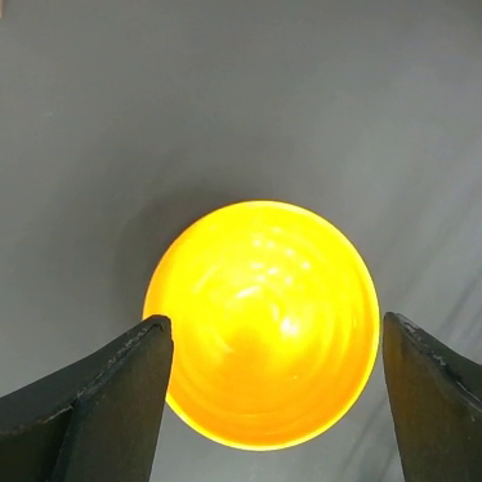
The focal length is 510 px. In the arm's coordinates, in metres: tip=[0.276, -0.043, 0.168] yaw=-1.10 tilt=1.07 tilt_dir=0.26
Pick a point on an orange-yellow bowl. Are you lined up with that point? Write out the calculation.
Orange-yellow bowl: at (263, 289)
Where the gripper would land, going straight down: (189, 332)
Gap right in the image ≈ 0.042 m
Gap up in the image ≈ 0.025 m
Image right, in the arm's axes = (cos(yaw), sin(yaw)) = (cos(-1.10), sin(-1.10)) = (0.454, -0.891)
Image up, in the arm's axes = (-sin(yaw), cos(yaw)) = (0.891, 0.454)
Move = gap right · image right + gap up · image up = 0.042 · (0.454, -0.891) + 0.025 · (0.891, 0.454) = (0.041, -0.026) m
New position = tip + move = (0.276, -0.043) + (0.041, -0.026) = (0.317, -0.069) m
Distance to move = √(0.041² + (-0.026)²) = 0.049 m
Lined up (within 0.02 m)? 0.049 ≥ 0.02, so no
